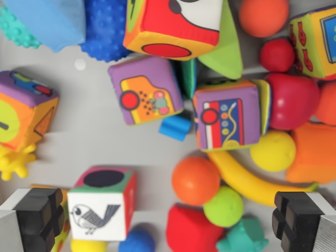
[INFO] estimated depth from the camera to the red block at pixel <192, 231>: 41.8 cm
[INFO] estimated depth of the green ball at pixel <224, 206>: 39.7 cm
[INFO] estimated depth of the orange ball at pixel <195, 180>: 37.4 cm
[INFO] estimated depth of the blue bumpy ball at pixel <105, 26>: 30.6 cm
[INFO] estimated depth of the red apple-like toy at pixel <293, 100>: 33.5 cm
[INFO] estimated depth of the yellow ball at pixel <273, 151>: 37.1 cm
